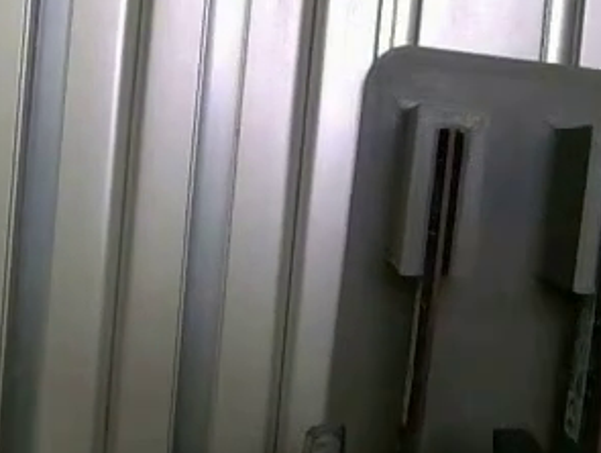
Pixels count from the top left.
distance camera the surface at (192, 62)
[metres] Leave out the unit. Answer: 0.184
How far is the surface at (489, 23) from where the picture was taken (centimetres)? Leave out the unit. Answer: 18.3
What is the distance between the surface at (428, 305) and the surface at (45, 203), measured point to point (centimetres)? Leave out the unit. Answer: 8.9
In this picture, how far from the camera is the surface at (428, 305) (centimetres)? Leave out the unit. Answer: 17.7
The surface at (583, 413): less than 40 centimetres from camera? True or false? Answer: true
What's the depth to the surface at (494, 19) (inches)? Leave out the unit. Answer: 7.2
